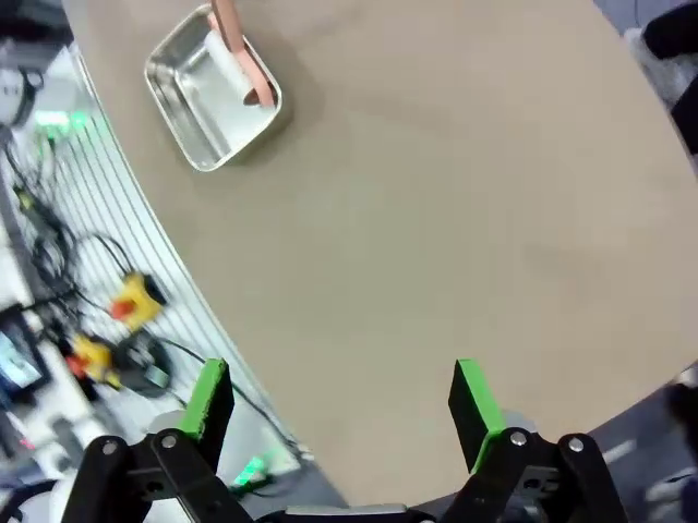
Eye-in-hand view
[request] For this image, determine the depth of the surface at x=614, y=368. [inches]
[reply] 15.1 in
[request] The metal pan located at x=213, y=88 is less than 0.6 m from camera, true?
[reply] yes
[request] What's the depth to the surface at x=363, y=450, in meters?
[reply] 0.476 m
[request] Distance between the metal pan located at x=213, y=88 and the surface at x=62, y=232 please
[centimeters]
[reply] 57.2 cm
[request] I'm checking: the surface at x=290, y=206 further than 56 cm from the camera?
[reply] no
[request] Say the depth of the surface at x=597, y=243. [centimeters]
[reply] 36.4 cm
